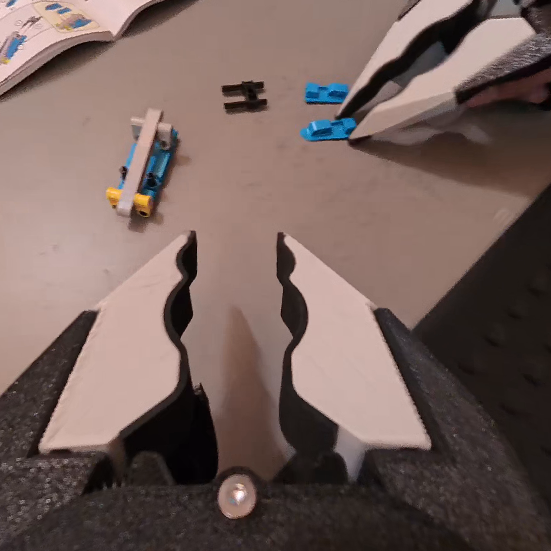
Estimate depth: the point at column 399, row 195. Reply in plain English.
Depth: 0.241 m.
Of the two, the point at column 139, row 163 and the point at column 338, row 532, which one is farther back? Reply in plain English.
The point at column 139, row 163 is more distant.
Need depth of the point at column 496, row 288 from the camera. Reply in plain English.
It's about 0.206 m away.
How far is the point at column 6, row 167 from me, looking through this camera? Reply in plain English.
Maybe 0.201 m.
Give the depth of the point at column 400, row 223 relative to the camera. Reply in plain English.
0.234 m, roughly.
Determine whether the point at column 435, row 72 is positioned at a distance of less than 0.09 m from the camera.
nope
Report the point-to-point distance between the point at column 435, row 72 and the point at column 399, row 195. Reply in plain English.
Approximately 0.072 m.
